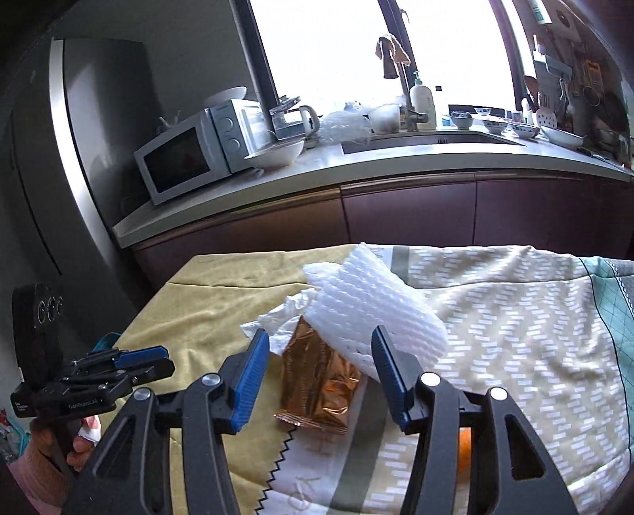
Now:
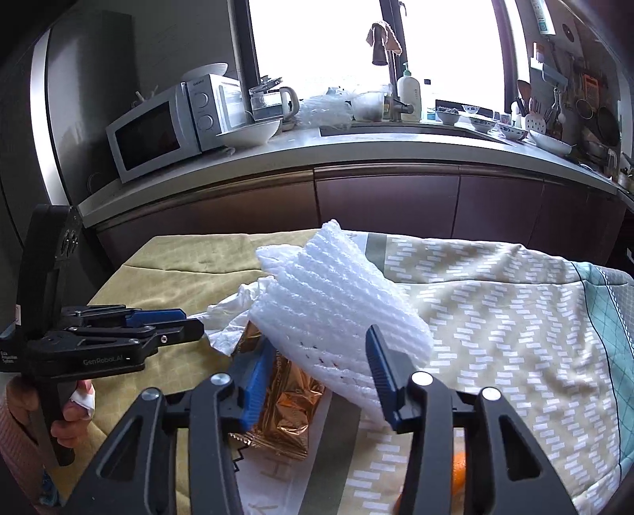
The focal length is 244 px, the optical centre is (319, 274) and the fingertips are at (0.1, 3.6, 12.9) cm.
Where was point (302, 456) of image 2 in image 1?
[344, 431]
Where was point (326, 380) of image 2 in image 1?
[362, 365]
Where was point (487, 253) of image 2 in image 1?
[499, 257]
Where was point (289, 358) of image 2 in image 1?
[334, 349]
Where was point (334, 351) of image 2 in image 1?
[367, 343]
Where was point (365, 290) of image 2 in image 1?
[390, 295]
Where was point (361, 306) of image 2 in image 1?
[387, 308]
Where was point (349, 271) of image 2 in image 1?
[377, 281]
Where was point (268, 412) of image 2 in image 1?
[315, 397]
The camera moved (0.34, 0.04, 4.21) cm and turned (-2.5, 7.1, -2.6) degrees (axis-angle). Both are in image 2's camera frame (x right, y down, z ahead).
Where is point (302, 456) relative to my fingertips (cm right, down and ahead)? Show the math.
In image 1: (344, 431)
Lens distortion: too large to triangulate
Depth: about 11.6 cm
Right of the camera: about -1.0 cm
Down from the camera: about 10.9 cm
Offset = (right, down, depth) - fingertips = (-1.0, 10.9, 11.6) - (0.1, 3.6, 12.9) = (-1.1, 7.3, -1.3) cm
Would the fingertips close on that exact spot? no
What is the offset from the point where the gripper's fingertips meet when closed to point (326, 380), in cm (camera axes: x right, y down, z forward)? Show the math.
In image 1: (362, 365)
Lens distortion: small
Corrected for the turn = (362, 365) rotated by (2.5, -7.1, 2.6) degrees = (327, 353)
Parallax in y = 353 - 380 = -27 px
Pixels from centre = 353 - 274 = 79 px
Depth = (focal length * move down - pixels from centre * move ahead) / parallax = (244 * 0.04 - 79 * 4.21) / (-27) = (9.76 - 332.59) / (-27) = -322.83 / (-27) = 12.0 cm
Right of the camera: about 0.4 cm
Down from the camera: about 5.5 cm
Offset = (right, down, depth) - fingertips = (0.4, 5.5, 12.0) - (0.1, 3.6, 12.9) = (0.3, 1.9, -0.9) cm
Would the fingertips close on that exact spot? maybe
